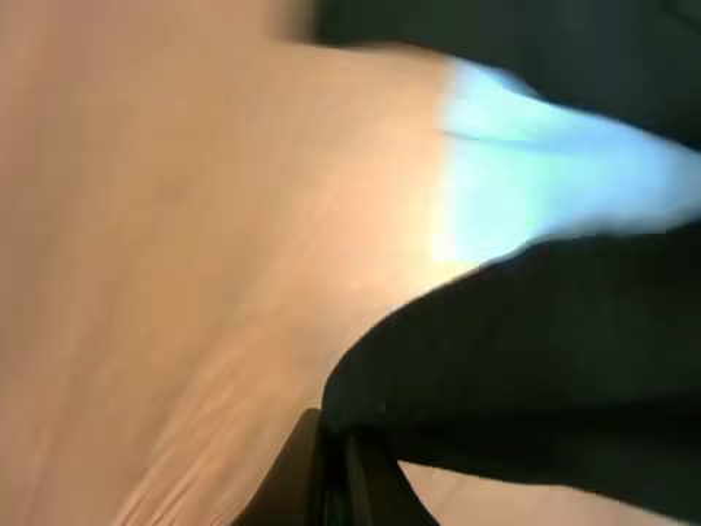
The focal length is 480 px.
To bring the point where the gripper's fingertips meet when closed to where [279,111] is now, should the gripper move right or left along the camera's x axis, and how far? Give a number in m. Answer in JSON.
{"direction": "left", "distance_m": 0.041}

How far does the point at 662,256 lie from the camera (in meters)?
0.231

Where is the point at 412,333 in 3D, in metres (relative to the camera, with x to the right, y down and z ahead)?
(0.035, 0.040, 0.269)

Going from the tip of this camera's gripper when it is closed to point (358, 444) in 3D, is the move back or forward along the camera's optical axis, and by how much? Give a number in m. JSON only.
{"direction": "back", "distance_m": 0.020}

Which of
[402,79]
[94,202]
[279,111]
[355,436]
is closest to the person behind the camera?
[355,436]

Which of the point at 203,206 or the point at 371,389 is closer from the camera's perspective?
the point at 371,389

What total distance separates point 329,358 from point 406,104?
0.158 metres

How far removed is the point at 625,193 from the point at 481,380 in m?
0.117

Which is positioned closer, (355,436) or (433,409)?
(355,436)

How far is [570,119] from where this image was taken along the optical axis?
0.242m

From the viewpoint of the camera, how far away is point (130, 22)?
33.4 centimetres

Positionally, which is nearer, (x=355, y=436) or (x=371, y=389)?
(x=355, y=436)

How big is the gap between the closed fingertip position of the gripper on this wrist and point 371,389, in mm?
178

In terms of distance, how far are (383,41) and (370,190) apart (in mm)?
84

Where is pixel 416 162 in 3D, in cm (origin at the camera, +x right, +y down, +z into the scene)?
(3.7, -5.6, 26.7)

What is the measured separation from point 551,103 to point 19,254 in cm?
42.7

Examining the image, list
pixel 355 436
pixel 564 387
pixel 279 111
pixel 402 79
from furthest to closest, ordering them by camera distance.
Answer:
pixel 279 111 → pixel 402 79 → pixel 564 387 → pixel 355 436

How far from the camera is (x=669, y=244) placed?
0.757 ft

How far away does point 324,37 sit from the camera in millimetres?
281

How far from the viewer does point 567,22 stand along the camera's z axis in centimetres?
24.0

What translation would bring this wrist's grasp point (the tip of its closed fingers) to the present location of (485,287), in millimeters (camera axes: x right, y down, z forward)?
(76, -22, 162)

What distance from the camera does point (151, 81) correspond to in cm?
33.1

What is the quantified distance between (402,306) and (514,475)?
107 millimetres

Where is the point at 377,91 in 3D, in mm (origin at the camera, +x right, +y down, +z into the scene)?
(15, -98, 271)

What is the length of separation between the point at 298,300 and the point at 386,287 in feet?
0.194

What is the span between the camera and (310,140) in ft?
0.949

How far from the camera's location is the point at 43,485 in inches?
16.24
